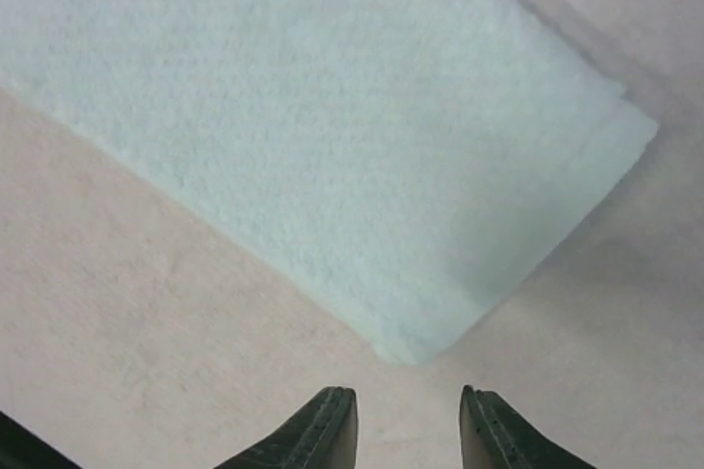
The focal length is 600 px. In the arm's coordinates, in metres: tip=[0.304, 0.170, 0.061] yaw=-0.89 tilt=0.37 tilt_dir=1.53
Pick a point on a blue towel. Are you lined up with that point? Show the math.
Blue towel: at (370, 116)
Going straight down, the gripper lands at: (449, 273)
Offset right in the picture ≈ -0.026 m
Offset up in the picture ≈ 0.048 m
Picture right, in the arm's axes = (cos(yaw), sin(yaw)) = (cos(-0.89), sin(-0.89)) = (0.629, -0.777)
Picture up, in the arm's axes = (-sin(yaw), cos(yaw)) = (0.777, 0.629)
Move = offset right × picture right + offset up × picture up = -0.026 × (0.629, -0.777) + 0.048 × (0.777, 0.629) = (0.021, 0.050) m
Goal = tip + move = (0.304, 0.170) + (0.021, 0.050) = (0.325, 0.220) m
Distance to move = √(0.021² + 0.050²) = 0.054 m
Lined up (within 0.02 m)? 0.054 ≥ 0.02, so no
